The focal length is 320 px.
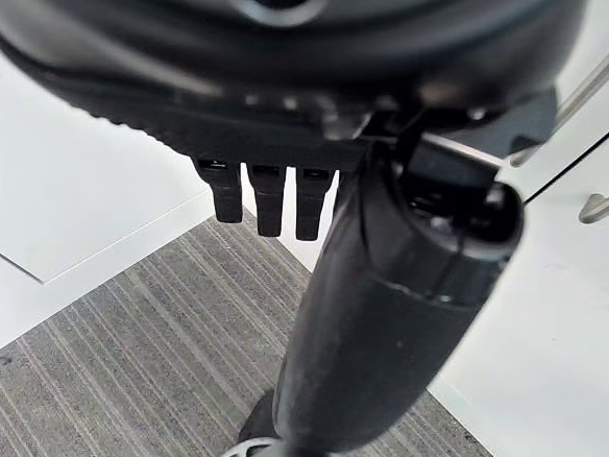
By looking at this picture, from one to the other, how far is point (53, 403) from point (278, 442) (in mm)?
630

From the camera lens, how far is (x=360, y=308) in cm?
6.1

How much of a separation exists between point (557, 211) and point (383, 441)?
51.2 centimetres

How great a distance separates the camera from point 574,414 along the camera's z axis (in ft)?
1.080

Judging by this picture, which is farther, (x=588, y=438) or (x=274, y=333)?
(x=274, y=333)

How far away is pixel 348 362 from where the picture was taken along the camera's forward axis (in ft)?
0.228

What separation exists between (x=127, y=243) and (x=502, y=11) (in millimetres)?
679

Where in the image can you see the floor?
[118,364]

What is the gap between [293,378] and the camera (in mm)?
82

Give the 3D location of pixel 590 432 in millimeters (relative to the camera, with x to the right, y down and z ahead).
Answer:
(323, 230, 325)

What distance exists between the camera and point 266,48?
1.91 inches

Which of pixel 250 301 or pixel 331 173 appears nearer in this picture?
pixel 331 173

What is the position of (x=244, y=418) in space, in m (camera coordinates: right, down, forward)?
(-0.106, 0.336, 0.548)

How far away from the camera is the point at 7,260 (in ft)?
1.485

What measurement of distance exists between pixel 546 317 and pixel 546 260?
0.235 ft

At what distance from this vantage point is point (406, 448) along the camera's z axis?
54.2cm

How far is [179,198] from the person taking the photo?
631mm

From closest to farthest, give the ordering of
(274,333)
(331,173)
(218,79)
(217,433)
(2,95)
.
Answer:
(218,79), (331,173), (2,95), (217,433), (274,333)
